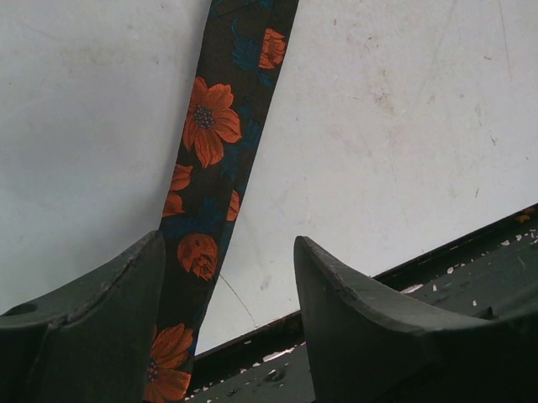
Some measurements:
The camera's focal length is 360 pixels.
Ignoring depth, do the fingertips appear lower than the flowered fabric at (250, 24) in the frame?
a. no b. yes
b
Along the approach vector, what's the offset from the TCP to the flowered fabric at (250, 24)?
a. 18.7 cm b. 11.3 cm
b
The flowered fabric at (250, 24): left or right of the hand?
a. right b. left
a
